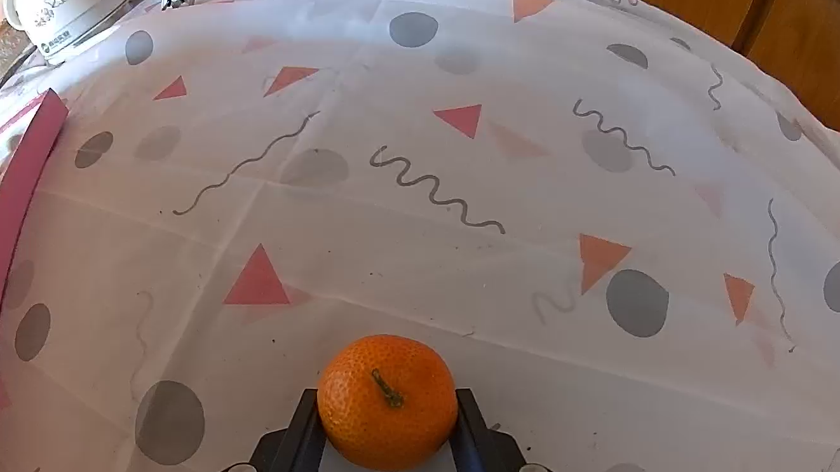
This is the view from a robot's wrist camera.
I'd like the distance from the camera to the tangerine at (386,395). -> 0.094 meters.
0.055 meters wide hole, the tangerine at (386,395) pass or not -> Yes.
